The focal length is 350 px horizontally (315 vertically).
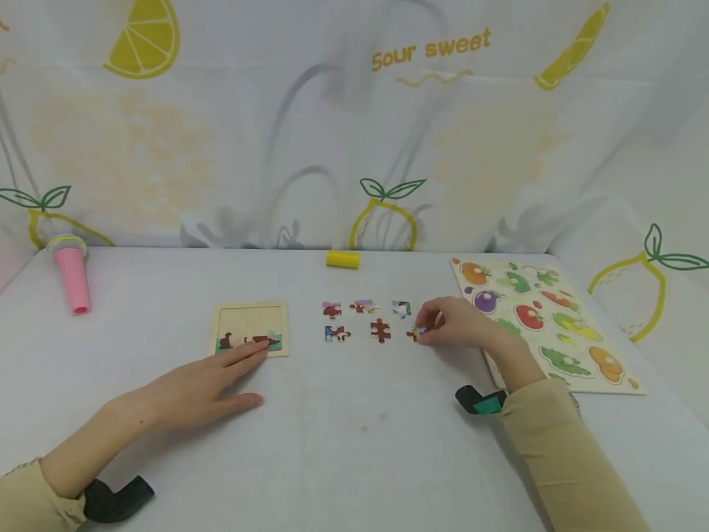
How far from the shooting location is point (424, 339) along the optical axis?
0.520m

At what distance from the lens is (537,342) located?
539 mm

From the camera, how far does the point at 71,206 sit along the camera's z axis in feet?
1.764

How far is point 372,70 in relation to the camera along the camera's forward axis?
0.466 m

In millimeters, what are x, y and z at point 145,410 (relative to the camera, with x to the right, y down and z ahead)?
(-192, 147, 313)

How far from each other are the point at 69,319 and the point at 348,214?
0.456m

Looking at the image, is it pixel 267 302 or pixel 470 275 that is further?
pixel 470 275

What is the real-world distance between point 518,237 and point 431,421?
1.460 feet

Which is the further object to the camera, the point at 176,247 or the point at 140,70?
the point at 176,247

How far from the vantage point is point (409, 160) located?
0.564 m

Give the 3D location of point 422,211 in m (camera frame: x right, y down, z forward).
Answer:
(0.123, -0.111, 0.636)

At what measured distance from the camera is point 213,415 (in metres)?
0.363

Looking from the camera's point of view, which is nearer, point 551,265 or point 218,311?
point 218,311

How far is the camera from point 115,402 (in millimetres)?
313

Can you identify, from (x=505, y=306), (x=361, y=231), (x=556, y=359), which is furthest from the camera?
(x=361, y=231)

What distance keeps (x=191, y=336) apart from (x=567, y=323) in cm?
57.6

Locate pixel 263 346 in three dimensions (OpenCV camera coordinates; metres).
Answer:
(-0.125, 0.122, 0.473)

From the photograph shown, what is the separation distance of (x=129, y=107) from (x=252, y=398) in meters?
0.446

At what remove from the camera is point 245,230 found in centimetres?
62.2

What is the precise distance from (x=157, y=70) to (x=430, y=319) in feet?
1.720

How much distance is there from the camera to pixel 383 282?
61.4cm

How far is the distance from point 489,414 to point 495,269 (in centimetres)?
32.4

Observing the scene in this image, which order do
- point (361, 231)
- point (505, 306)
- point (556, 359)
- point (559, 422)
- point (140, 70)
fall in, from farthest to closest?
point (361, 231), point (505, 306), point (556, 359), point (140, 70), point (559, 422)
